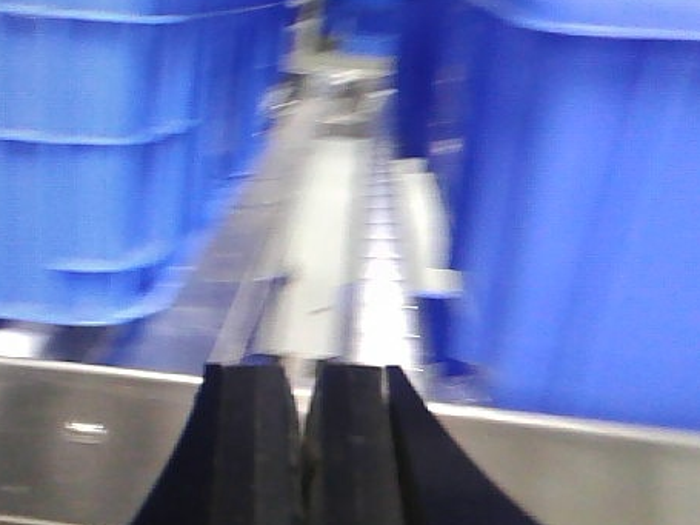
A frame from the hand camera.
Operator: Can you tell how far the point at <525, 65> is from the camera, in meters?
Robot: 0.268 meters
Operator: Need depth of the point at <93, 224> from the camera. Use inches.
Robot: 12.3 inches
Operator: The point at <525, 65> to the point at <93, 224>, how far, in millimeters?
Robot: 183 millimeters
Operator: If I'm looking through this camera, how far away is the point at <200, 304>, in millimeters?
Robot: 340 millimeters
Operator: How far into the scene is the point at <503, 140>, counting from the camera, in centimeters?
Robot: 28.7 centimeters
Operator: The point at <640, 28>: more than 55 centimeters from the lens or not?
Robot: no
